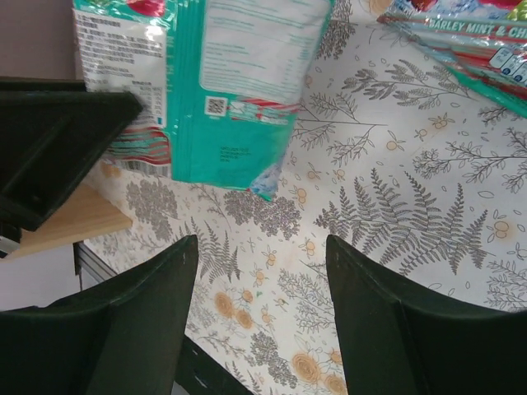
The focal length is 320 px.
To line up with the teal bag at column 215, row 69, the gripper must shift left.
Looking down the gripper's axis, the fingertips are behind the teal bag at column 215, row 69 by 8.2 cm.
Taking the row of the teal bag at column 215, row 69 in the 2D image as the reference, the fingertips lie below it.
